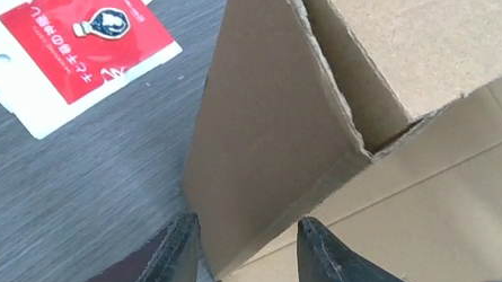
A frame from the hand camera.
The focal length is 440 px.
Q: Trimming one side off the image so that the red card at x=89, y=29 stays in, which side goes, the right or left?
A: Right
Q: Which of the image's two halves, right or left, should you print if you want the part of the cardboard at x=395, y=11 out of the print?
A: Left
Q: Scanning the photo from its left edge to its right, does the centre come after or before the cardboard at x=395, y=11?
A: Before
